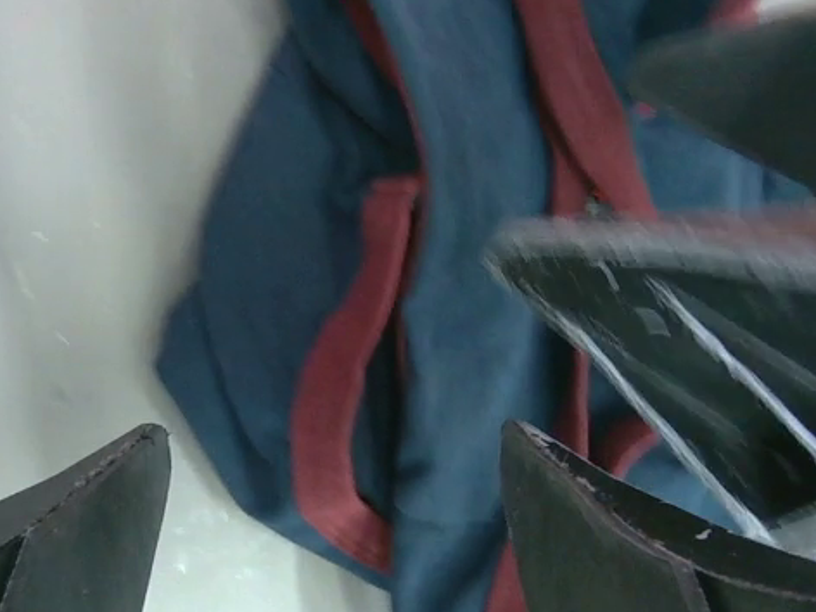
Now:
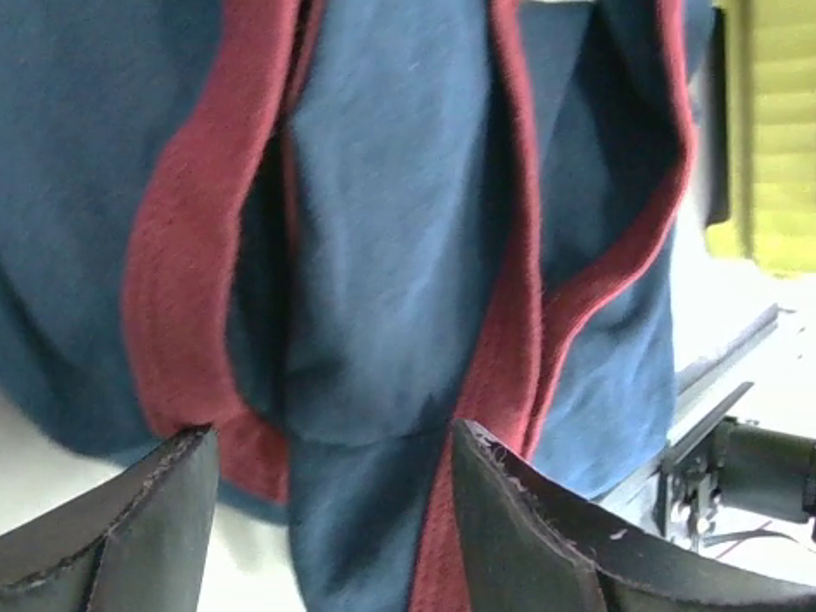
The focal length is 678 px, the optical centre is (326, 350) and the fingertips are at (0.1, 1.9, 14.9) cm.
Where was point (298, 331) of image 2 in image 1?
[403, 442]
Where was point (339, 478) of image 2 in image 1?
[428, 547]
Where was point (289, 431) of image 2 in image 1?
[395, 515]
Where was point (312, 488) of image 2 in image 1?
[407, 553]
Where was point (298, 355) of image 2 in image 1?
[403, 459]
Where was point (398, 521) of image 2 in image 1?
[473, 590]
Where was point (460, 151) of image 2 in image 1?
[528, 324]
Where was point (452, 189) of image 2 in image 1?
[520, 349]
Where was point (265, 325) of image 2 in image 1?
[384, 438]
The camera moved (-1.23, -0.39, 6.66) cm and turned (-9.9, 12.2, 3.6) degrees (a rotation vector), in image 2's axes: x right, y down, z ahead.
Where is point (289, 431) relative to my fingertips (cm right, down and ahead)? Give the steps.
Same point in image 1: (395, 515)
Lens distortion: small
Corrected for the turn = (395, 515) rotated by (9.9, -12.2, -3.6) degrees = (256, 394)
Shift in y = 394 − 431 = -37 px
Pixels from centre = 394 − 350 = 44 px
Depth = (focal length × move down − pixels from centre × move ahead) / shift = (678 × (-0.39) − 44 × 6.66) / (-37) = (-264.42 − 293.04) / (-37) = -557.46 / (-37) = 15.1 cm
Right of the camera = (x − centre x) × depth / focal length = (289 − 326) × 15.1 / 678 = -0.8 cm
Down from the camera = (y − centre y) × depth / focal length = (431 − 350) × 15.1 / 678 = 1.8 cm
From the fingertips = (right, down, depth) − fingertips = (-0.8, 1.8, 15.1) − (0.1, 1.9, 14.9) = (-0.9, -0.1, 0.2) cm
Is that point where the fingertips would close? yes
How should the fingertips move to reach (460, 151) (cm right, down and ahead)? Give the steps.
Same point in image 1: (528, 324)
Lens distortion: small
Corrected for the turn = (528, 324) rotated by (9.9, -12.2, -3.6) degrees = (375, 200)
Shift in x = 375 − 460 = -85 px
Pixels from centre = 375 − 326 = 49 px
Depth = (focal length × move right − pixels from centre × move ahead) / shift = (678 × (-1.23) − 49 × 6.66) / (-85) = (-833.94 − 326.34) / (-85) = -1160.28 / (-85) = 13.7 cm
Right of the camera = (x − centre x) × depth / focal length = (460 − 326) × 13.7 / 678 = 2.7 cm
Down from the camera = (y − centre y) × depth / focal length = (151 − 350) × 13.7 / 678 = -4.0 cm
From the fingertips = (right, down, depth) − fingertips = (2.7, -4.0, 13.7) − (0.1, 1.9, 14.9) = (2.6, -5.9, -1.2) cm
Is that point where the fingertips would close? no
